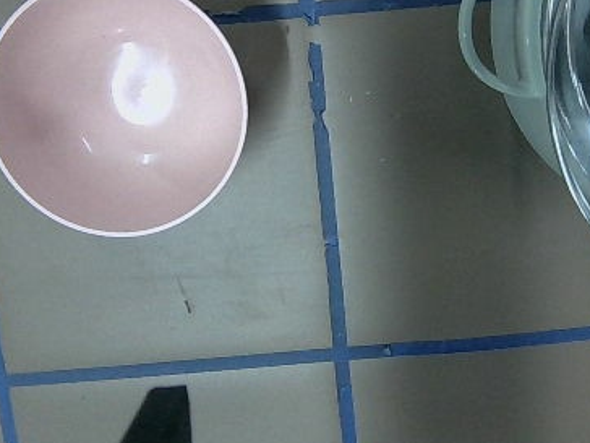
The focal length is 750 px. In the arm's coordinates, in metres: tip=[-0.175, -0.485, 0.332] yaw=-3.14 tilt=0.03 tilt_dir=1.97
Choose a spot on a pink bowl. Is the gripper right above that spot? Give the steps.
Pink bowl: pixel (112, 104)
Spot straight below the gripper: (373, 148)
Gap right in the image ~ -0.167 m
Gap up in the image ~ 0.033 m
Image right, in the arm's axes = (cos(yaw), sin(yaw)) = (cos(-3.14), sin(-3.14)) = (-1.000, -0.002)
Image up, in the arm's axes = (-sin(yaw), cos(yaw)) = (0.002, -1.000)
Move = gap right * image right + gap up * image up = -0.167 * (-1.000, -0.002) + 0.033 * (0.002, -1.000) = (0.167, -0.033) m
Goal = tip + move = (-0.175, -0.485) + (0.167, -0.033) = (-0.008, -0.518) m
Length of the move = sqrt(0.167**2 + (-0.033)**2) = 0.170 m
Lined up (within 0.02 m)? 0.170 >= 0.02, so no
